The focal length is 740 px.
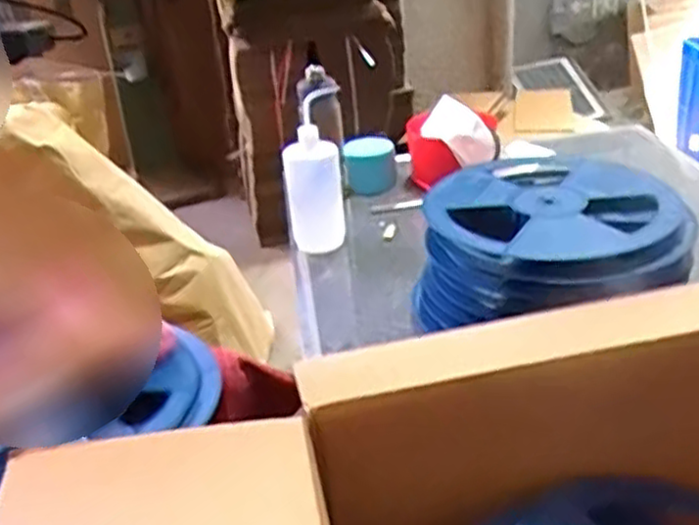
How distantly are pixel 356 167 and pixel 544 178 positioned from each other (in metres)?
0.493

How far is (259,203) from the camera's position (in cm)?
241.6

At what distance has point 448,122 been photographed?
55.96 inches

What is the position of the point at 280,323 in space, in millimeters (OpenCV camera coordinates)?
(-194, 172, 2074)

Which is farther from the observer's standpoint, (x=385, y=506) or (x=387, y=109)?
(x=387, y=109)

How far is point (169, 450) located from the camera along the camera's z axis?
1.751 feet

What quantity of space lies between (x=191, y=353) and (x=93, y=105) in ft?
4.745

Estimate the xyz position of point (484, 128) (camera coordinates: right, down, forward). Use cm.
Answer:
(26.0, -25.8, 142.2)

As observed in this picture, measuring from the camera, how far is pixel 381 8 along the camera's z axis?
2.190 metres

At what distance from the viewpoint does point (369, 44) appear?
2219 mm

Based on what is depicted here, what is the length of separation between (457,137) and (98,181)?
0.688 m

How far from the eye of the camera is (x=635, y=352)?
0.615 m

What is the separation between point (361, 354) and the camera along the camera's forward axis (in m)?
0.759

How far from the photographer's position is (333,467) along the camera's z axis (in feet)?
1.921

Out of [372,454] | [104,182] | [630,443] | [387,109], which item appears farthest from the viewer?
[387,109]

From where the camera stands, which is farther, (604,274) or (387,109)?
(387,109)

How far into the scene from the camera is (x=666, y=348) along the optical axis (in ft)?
2.022

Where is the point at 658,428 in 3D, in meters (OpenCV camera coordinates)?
(0.274, 0.147, 0.654)

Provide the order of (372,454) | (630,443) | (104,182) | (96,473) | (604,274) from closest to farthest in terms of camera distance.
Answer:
(96,473)
(372,454)
(630,443)
(604,274)
(104,182)

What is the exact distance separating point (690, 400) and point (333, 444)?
321 millimetres

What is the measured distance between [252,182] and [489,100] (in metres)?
0.950

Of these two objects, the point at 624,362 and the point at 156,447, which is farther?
the point at 624,362

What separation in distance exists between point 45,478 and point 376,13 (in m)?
1.901
